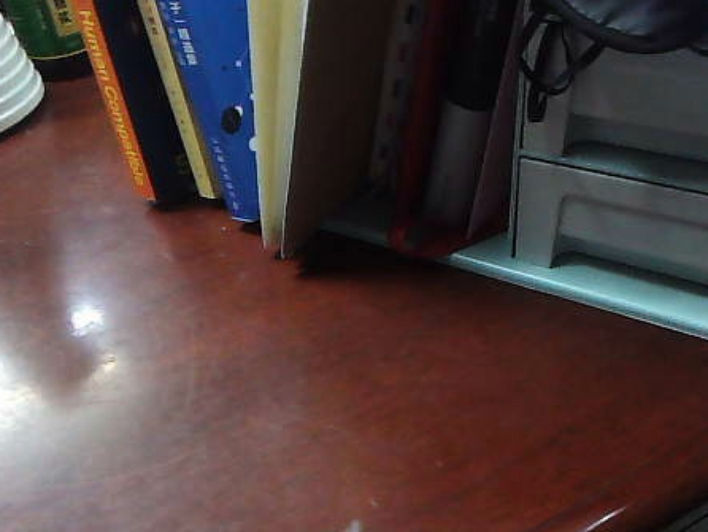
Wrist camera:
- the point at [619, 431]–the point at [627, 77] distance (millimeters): 140
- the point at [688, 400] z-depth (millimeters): 294
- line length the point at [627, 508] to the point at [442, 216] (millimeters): 175
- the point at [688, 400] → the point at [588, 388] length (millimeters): 40
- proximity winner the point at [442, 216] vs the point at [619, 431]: point at [619, 431]
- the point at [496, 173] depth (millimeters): 352
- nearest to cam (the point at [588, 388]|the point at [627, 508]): point at [627, 508]
